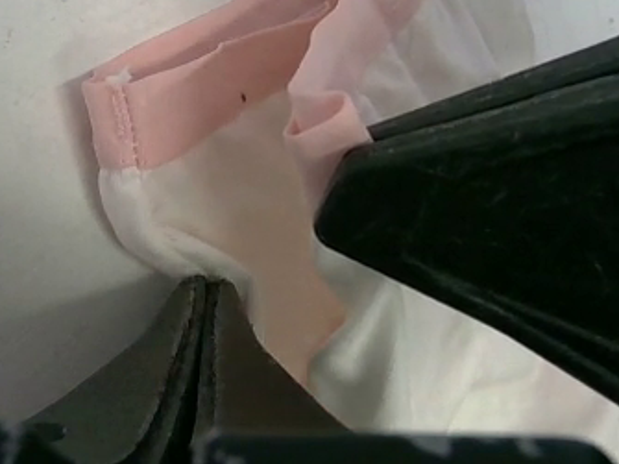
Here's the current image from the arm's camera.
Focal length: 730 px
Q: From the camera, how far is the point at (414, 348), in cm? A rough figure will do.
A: around 19 cm
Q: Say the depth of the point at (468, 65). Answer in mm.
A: around 196 mm
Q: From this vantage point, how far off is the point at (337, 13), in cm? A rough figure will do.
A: around 16 cm
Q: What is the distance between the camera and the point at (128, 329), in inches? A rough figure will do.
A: around 6 in
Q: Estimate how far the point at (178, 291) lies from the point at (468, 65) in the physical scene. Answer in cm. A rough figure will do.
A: around 11 cm
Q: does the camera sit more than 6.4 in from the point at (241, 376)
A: no
